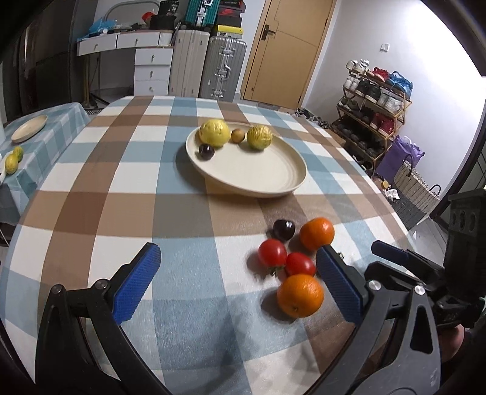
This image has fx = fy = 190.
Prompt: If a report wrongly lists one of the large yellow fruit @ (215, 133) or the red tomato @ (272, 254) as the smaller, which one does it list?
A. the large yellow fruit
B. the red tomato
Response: A

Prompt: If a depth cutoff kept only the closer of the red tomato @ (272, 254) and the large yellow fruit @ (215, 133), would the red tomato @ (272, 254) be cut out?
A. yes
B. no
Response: B

